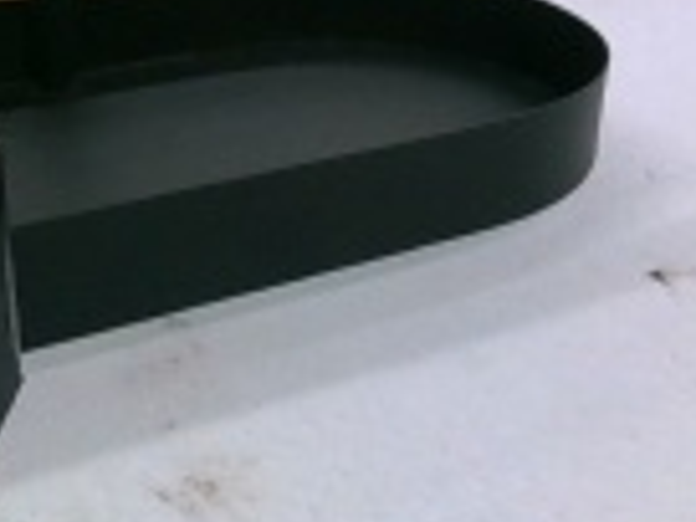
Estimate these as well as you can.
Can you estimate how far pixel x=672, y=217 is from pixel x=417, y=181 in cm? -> Approximately 8 centimetres
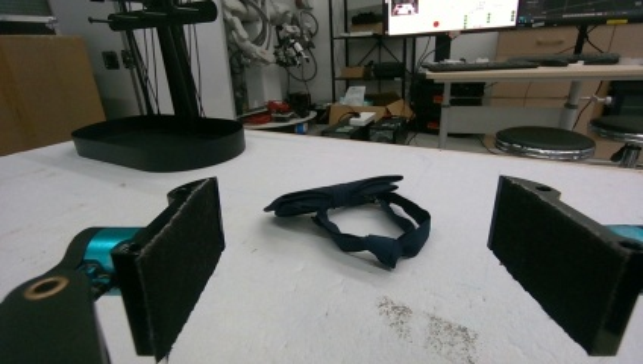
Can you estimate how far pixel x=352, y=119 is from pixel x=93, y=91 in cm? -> Approximately 145 centimetres
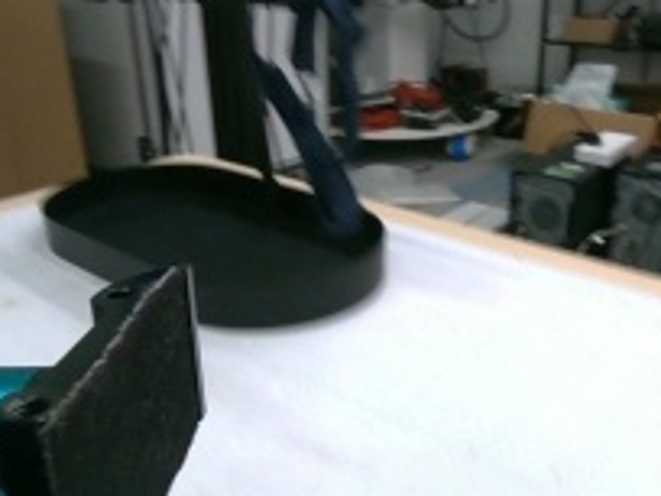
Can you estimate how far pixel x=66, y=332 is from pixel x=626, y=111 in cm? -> Approximately 272 centimetres
